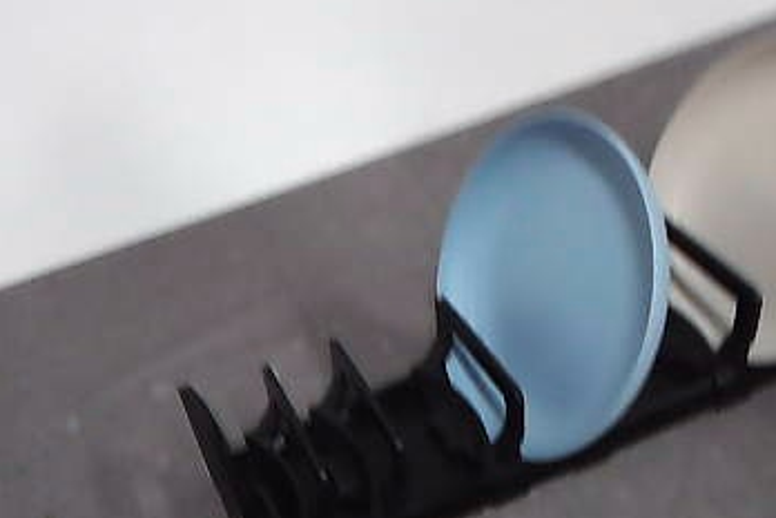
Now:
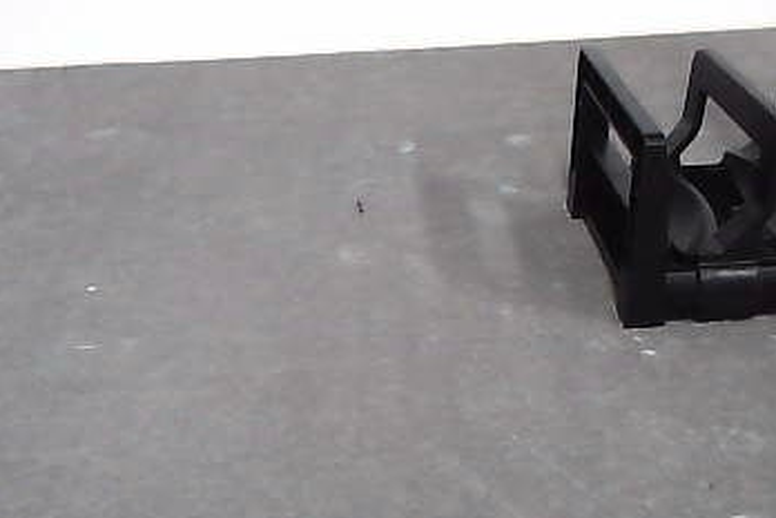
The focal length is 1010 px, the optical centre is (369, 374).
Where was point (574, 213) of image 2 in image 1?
[214, 488]
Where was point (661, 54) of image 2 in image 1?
[258, 231]
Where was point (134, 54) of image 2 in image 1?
out of view
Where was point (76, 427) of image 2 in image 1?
out of view
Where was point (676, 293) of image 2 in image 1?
out of view
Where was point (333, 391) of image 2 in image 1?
out of view
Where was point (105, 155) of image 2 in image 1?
out of view
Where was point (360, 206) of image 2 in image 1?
out of view
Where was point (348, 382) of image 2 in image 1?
out of view
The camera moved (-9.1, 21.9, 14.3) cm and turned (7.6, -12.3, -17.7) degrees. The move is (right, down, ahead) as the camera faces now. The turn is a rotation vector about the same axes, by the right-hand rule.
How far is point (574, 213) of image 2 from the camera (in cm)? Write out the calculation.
Same point in image 1: (214, 488)
Lens distortion: small
Without the rotation = (214, 488) rotated by (-7.6, 12.3, 17.7) degrees = (380, 602)
Disparity in y = 602 - 213 = 389 px
Pixels from centre = 602 - 374 = 228 px
Depth = (focal length · move down - pixels from centre · move ahead) / disparity = (1010 · 21.9 - 228 · 14.3) / 389 = (22119 - 3260.4) / 389 = 18858.6 / 389 = 48.5 cm
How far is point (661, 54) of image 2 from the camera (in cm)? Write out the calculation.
Same point in image 1: (258, 231)
Lens distortion: small
Without the rotation = (258, 231) rotated by (-7.6, 12.3, 17.7) degrees = (500, 371)
Disparity in y = 371 - 54 = 317 px
Pixels from centre = 371 - 374 = -3 px
Depth = (focal length · move down - pixels from centre · move ahead) / disparity = (1010 · 21.9 - (-3) · 14.3) / 317 = (22119 - (-42.9)) / 317 = 22161.9 / 317 = 69.9 cm
